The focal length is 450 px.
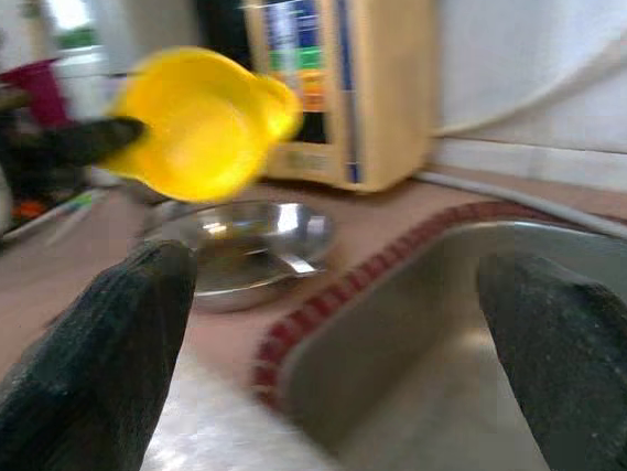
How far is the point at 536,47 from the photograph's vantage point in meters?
0.425

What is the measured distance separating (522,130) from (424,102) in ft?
0.347

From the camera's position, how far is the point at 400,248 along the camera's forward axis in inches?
14.64

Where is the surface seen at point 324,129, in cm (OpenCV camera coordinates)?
(1.0, -10.1, 42.1)

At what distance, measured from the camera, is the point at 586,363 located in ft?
0.214

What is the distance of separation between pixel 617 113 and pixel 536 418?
1.389 ft

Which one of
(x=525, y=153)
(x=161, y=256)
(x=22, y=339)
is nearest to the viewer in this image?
(x=161, y=256)

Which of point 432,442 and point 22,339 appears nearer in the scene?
point 22,339

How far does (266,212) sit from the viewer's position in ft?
1.286

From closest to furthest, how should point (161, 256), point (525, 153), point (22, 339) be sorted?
1. point (161, 256)
2. point (22, 339)
3. point (525, 153)

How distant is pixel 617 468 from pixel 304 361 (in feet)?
0.784

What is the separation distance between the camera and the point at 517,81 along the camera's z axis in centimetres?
44.6

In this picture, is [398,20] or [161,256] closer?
[161,256]

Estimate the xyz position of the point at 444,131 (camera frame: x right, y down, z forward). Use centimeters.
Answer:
(15.0, -11.9, 50.8)

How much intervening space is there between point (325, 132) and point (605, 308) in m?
0.372

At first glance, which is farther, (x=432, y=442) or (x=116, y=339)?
(x=432, y=442)

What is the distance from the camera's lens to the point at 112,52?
0.469 meters

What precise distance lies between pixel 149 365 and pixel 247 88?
269mm

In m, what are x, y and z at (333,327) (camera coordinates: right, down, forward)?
(0.014, 0.064, 0.311)

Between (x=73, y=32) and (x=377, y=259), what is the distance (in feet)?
1.532

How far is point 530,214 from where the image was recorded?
1.327 feet

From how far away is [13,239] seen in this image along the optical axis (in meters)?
0.459

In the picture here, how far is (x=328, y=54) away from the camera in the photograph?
0.387m
